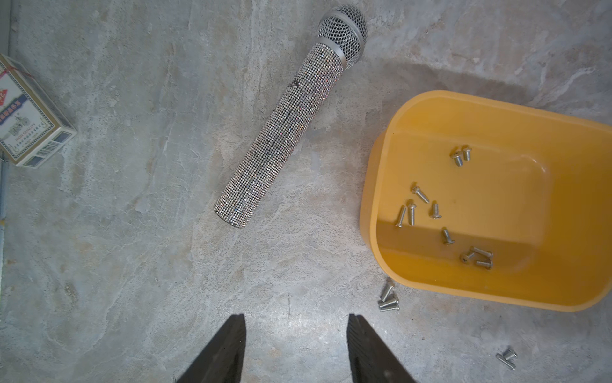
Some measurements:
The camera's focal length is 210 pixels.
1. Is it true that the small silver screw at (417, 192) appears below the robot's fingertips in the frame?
No.
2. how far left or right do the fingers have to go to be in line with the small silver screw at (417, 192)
Right: 5.4 inches.
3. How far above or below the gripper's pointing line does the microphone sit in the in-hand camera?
Up: 4.4 inches.
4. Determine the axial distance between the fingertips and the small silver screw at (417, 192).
6.3 inches.
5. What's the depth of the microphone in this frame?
7.9 inches.
